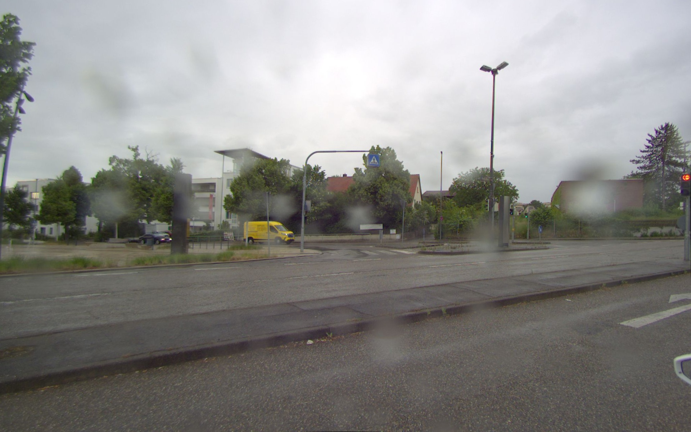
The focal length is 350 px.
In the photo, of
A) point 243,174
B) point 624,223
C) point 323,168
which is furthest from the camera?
point 323,168

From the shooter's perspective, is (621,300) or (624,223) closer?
(621,300)

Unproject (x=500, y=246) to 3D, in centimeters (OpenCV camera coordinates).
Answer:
(838, 146, 1947)

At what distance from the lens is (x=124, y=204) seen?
36080 mm

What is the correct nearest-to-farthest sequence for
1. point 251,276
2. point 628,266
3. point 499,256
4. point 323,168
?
point 251,276
point 628,266
point 499,256
point 323,168

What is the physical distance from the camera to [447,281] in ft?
24.9

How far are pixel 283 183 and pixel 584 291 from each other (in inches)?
1725

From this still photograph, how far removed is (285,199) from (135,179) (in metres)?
27.0

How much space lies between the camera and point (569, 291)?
7430mm

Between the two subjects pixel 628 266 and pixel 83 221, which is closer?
pixel 628 266

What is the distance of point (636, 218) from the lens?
3867cm

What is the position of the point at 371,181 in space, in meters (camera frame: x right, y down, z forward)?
(2.79, -4.25, 42.24)

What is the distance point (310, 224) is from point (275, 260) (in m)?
35.5

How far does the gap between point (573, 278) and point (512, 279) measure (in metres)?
1.64

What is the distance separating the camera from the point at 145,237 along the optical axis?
29.5 meters

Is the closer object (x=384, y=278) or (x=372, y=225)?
(x=384, y=278)

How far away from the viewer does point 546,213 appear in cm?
3957

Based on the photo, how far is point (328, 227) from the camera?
4748 cm

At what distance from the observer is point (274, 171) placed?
4970cm

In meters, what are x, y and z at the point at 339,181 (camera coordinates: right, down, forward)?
(-1.67, -7.14, 70.64)

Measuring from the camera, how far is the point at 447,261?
12.7 metres

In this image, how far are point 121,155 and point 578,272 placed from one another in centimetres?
6387

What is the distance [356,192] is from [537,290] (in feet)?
120
